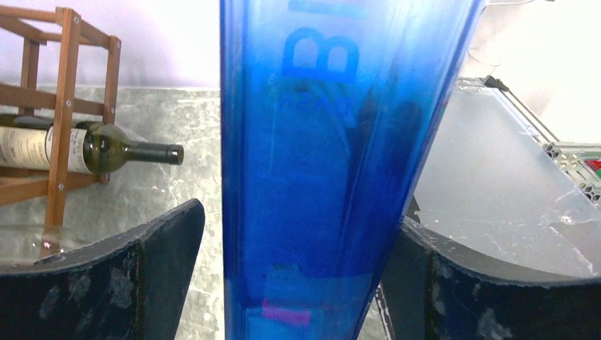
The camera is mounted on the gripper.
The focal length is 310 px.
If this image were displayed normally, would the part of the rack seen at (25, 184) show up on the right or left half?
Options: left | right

left

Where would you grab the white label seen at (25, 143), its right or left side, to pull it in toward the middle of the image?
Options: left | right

right

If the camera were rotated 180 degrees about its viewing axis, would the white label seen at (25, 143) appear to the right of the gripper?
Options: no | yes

yes

